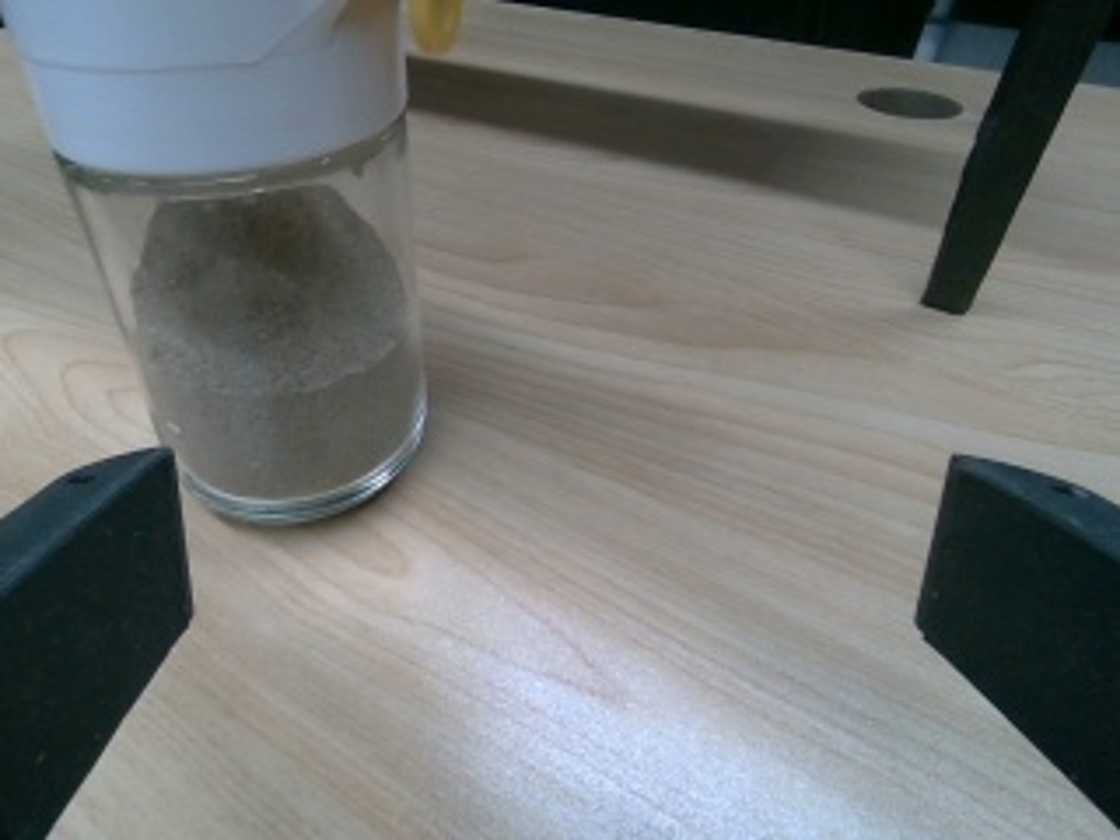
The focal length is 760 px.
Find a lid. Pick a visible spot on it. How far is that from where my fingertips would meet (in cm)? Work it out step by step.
Where the fingertips would meet: at (542, 463), depth ≈ 11.2 cm
Lid: at (180, 85), depth ≈ 10.4 cm
Ahead = object depth - fingertip depth = 10.4 - 11.2 = -0.8 cm
Right of the fingertips ≈ -5.0 cm
Down from the fingertips ≈ -5.2 cm
Distance = √(ahead² + right² + down²) = √((-0.8)² + (-5.0)² + (-5.2)²) = 7.3 cm
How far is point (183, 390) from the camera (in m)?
0.140
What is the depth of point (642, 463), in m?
0.181
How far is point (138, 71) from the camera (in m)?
0.103
